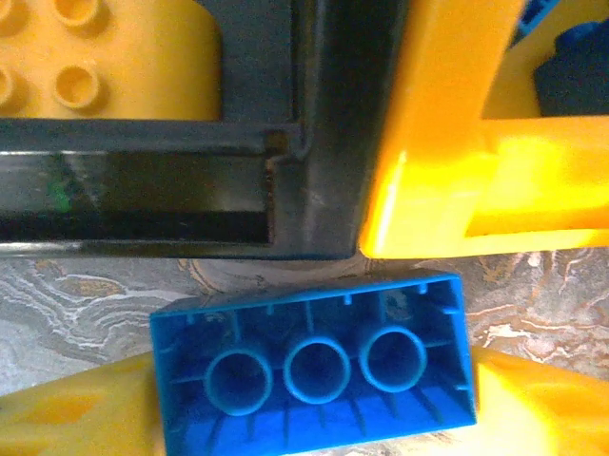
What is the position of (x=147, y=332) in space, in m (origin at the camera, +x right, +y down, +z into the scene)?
(-0.042, 0.027, 0.096)

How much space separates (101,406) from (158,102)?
0.192ft

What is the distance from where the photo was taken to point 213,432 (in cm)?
7.9

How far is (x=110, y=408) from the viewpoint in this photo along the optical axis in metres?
0.06

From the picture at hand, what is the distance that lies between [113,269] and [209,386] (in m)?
0.04

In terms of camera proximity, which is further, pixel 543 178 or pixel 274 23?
pixel 274 23

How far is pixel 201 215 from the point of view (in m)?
0.06

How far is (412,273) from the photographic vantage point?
0.294 feet

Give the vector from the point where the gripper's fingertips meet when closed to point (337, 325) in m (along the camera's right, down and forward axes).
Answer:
(0.006, -0.011, 0.001)

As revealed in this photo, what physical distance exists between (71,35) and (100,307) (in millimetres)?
63

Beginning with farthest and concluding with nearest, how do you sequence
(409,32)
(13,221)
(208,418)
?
(208,418), (13,221), (409,32)

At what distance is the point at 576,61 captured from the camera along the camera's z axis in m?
0.09

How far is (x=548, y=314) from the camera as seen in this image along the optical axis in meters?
0.10

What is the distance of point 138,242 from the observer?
0.06 metres

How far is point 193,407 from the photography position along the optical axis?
0.274 ft

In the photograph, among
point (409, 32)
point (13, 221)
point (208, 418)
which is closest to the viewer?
point (409, 32)

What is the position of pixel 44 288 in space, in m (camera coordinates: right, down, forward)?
(-0.068, 0.015, 0.095)

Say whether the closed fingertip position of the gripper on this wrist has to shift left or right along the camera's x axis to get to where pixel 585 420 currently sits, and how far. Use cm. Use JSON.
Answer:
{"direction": "right", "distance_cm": 4.2}

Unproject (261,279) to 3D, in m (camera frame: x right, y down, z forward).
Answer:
(-0.013, 0.013, 0.098)

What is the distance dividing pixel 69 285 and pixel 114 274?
12mm

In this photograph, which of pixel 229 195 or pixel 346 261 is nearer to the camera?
pixel 229 195

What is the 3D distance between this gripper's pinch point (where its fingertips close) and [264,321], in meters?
0.02

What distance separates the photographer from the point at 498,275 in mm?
102

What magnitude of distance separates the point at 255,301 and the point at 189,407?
30 millimetres

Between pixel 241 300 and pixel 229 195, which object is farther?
pixel 241 300

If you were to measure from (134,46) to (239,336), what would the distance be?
65 millimetres
